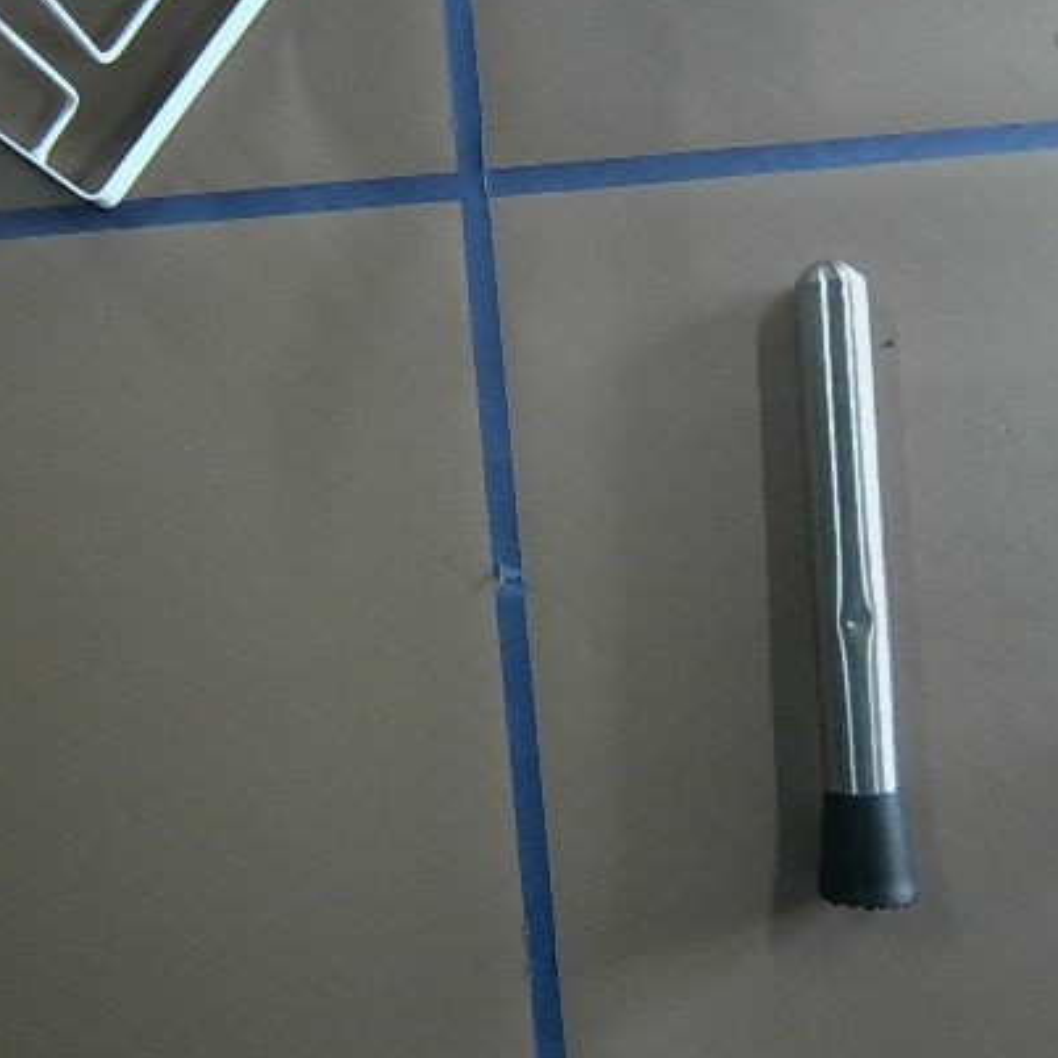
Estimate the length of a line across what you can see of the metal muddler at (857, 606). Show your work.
Real size ≈ 20.7 cm
Endpoints: (845, 263), (869, 907)
Size in the image = √((869 - 845)² + (907 - 263)²) = 644 px
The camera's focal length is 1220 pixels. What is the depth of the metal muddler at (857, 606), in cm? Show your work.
Depth = focal length · real size / size in the image = 1220 · 20.7 / 644 = 39.2 cm
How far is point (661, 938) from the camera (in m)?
0.41
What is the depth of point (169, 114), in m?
0.41
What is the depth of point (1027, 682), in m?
0.41
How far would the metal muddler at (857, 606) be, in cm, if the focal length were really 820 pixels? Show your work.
Depth = focal length · real size / size in the image = 820 · 20.7 / 644 = 26.4 cm
